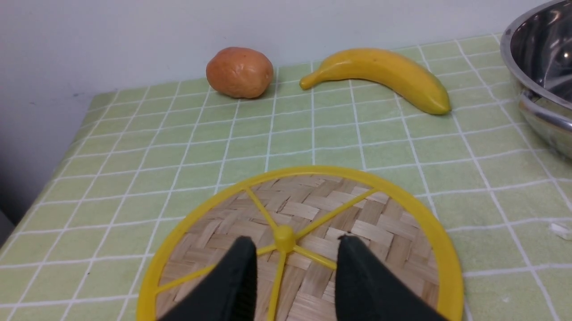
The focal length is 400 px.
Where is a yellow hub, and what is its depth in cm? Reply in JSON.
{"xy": [284, 236], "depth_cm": 27.5}
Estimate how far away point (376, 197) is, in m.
0.307
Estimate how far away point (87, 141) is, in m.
0.464
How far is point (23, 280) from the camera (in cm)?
31.8
